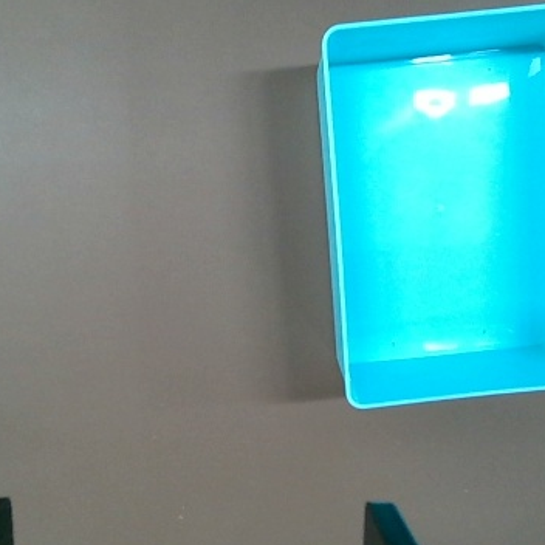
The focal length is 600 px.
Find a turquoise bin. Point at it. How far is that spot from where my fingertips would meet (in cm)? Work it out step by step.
Where the fingertips would meet: pixel (195, 514), depth ≈ 16.4 cm
Turquoise bin: pixel (473, 124), depth ≈ 58.4 cm
Forward = object depth - fingertip depth = 58.4 - 16.4 = 42.0 cm
Right of the fingertips ≈ 24.4 cm
Down from the fingertips ≈ -22.8 cm
Total distance = √(forward² + right² + down²) = √(42.0² + 24.4² + (-22.8)²) = 53.7 cm
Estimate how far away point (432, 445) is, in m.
0.641
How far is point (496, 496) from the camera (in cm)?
65.2
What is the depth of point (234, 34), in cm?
56.7
